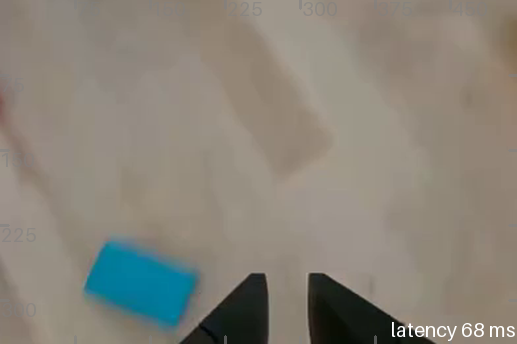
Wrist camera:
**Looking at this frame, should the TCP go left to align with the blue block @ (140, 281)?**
Yes.

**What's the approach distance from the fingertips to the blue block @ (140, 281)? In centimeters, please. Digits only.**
13.6

